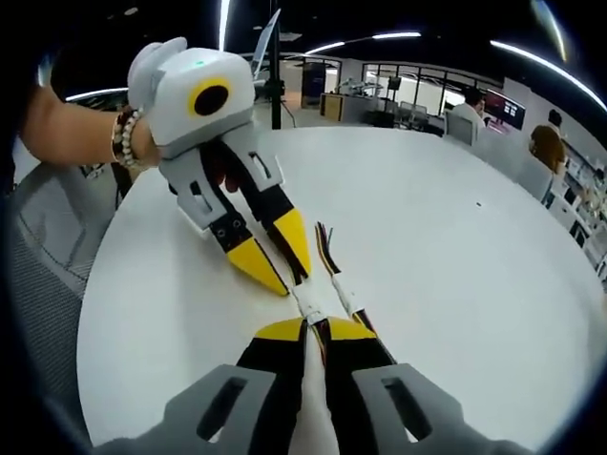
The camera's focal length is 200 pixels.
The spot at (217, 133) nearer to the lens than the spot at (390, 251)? yep
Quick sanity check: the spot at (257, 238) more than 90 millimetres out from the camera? yep
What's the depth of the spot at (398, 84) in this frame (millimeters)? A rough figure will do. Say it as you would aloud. three thousand three hundred fifty-seven millimetres
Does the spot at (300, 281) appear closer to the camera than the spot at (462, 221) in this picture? yep
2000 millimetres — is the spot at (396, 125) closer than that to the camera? nope
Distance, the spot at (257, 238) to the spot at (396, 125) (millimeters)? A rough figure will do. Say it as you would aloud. four thousand seven hundred ninety-three millimetres
